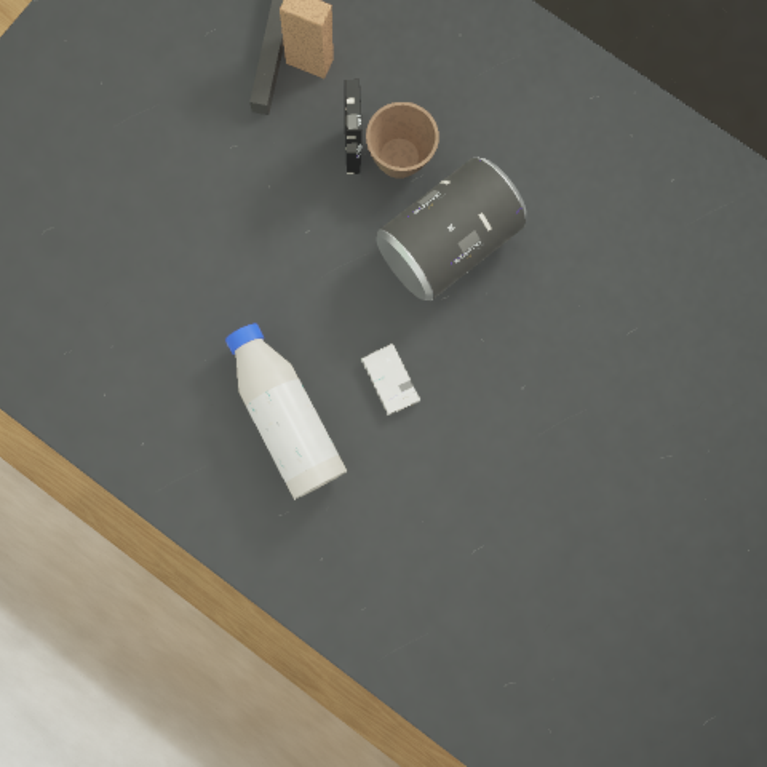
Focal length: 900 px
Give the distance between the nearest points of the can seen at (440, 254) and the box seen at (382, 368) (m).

0.045

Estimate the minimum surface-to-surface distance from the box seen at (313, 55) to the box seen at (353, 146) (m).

0.052

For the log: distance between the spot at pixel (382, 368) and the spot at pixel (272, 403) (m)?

0.105

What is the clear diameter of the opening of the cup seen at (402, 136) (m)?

0.056

